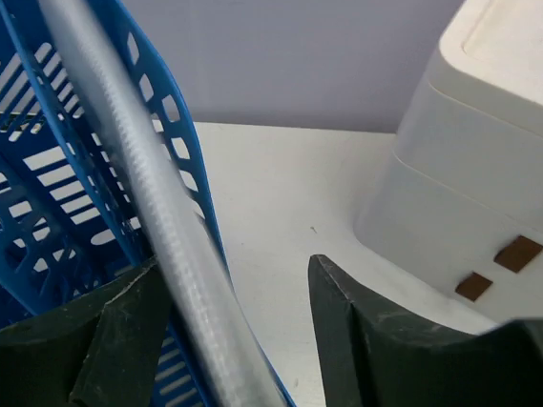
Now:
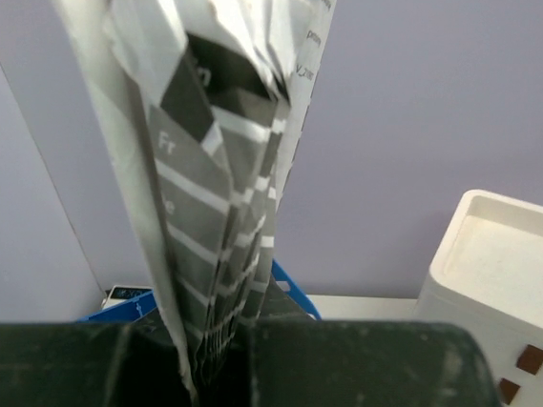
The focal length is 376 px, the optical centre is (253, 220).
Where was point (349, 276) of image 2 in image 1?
[312, 101]
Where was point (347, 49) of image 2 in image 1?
out of view
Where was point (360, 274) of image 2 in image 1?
[327, 98]
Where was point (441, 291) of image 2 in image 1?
[454, 84]
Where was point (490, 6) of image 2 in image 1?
out of view
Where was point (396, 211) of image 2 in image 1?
out of view
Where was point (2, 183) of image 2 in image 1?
out of view
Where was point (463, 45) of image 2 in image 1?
out of view
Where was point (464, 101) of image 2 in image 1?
out of view
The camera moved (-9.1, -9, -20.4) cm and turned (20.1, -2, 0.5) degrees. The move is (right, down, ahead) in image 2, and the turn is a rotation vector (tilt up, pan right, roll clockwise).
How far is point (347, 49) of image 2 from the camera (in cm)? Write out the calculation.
Match in image 1: out of view, so can't triangulate
Estimated depth ≈ 48.9 cm
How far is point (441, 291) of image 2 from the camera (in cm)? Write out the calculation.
Match in image 1: (454, 84)
Lens distortion: small
With the camera's turn undone = (454, 84) rotated by (-20.1, 2, -0.5) degrees = (458, 219)
Disparity in y = 219 - 291 = -72 px
Pixels from centre = 219 - 220 = -1 px
Depth = (focal length · move down - pixels from centre · move ahead) / disparity = (376 · (-9) - (-1) · (-20.4)) / (-72) = (-3384 - 20.4) / (-72) = -3404.4 / (-72) = 47.3 cm
